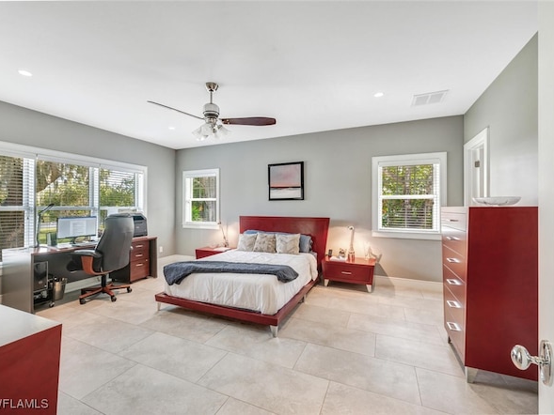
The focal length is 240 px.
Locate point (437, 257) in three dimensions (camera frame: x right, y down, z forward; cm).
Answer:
(250, 78, 373)

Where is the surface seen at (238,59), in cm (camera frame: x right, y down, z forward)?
(-37, -141, 232)

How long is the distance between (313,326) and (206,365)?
3.90 feet

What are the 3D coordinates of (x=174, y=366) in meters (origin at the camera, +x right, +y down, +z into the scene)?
(-0.86, 1.33, 2.05)

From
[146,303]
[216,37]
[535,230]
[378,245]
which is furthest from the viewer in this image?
[378,245]

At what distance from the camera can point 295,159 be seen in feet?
15.3

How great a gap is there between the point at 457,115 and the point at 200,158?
4.90 m

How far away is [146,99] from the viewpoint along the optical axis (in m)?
3.19

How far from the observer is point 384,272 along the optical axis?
4.03 meters

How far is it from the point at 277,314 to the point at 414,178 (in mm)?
3054

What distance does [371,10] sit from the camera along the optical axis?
5.67 ft

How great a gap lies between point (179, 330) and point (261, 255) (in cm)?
159

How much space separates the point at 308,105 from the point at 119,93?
94.2 inches

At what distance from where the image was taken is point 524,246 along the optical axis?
1.63 meters

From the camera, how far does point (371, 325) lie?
270 cm

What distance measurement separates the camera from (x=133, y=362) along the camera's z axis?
2.10 m

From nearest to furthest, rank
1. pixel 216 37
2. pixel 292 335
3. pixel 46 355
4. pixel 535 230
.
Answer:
pixel 46 355, pixel 535 230, pixel 216 37, pixel 292 335

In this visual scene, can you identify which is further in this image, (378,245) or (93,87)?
(378,245)

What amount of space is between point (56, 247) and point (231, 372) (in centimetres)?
329

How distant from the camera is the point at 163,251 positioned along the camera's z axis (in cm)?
557

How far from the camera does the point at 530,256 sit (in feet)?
5.34

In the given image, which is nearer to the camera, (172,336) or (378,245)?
(172,336)

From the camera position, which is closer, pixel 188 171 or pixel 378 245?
pixel 378 245
